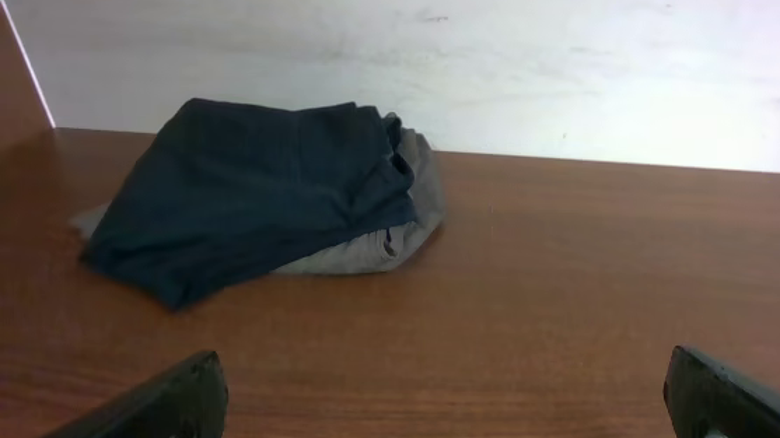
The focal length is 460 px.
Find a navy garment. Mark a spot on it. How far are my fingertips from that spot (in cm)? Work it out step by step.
Where the fingertips would meet: at (444, 373), depth ~ 9.5 cm
Navy garment: at (262, 184), depth ~ 39.9 cm
Ahead = object depth - fingertip depth = 39.9 - 9.5 = 30.4 cm
Right of the fingertips ~ -16.3 cm
Down from the fingertips ~ -5.9 cm
Total distance = sqrt(ahead**2 + right**2 + down**2) = sqrt(30.4**2 + (-16.3)**2 + (-5.9)**2) = 35.0 cm
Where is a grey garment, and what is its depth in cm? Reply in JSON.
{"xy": [374, 252], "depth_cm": 36.9}
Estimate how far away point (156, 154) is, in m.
0.448
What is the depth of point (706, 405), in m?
0.080
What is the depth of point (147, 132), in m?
0.620
